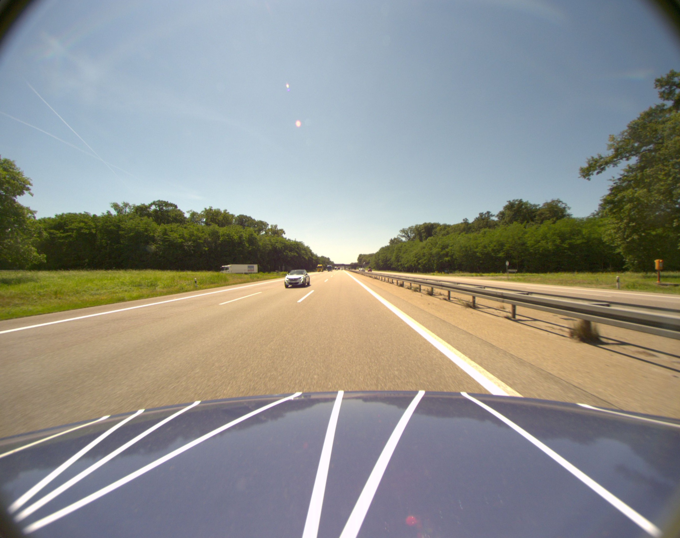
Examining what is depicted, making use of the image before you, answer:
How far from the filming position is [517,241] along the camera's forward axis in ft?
210

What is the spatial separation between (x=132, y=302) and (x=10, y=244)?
572 inches

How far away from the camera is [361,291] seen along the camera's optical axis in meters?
16.1

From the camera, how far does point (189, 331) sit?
6882 mm

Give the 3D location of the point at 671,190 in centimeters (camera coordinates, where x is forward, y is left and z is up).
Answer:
(2364, -3270, 799)

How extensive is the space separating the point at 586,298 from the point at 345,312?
13447mm

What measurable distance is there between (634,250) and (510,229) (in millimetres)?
41150

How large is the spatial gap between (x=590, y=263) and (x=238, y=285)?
80.4 m

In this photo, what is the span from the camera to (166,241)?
6640 cm

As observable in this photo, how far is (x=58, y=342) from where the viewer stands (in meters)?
6.16

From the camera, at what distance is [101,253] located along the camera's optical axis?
204ft

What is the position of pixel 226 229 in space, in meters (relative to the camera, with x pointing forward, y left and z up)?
(79.23, 38.06, 13.85)

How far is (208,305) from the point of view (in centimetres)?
1185

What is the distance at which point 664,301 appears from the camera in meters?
12.2

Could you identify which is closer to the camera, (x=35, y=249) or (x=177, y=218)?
(x=35, y=249)

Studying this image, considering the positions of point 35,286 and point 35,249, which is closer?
point 35,286

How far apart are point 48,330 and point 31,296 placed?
10.5 m

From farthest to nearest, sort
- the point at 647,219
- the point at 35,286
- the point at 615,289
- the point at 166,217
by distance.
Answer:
the point at 166,217 > the point at 647,219 > the point at 615,289 > the point at 35,286

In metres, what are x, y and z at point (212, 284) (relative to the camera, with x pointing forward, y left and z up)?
(25.53, 13.76, -1.37)

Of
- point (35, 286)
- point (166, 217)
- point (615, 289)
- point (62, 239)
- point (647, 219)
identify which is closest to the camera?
point (35, 286)

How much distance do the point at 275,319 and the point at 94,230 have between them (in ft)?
268

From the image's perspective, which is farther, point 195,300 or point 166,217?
point 166,217

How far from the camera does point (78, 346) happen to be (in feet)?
18.9
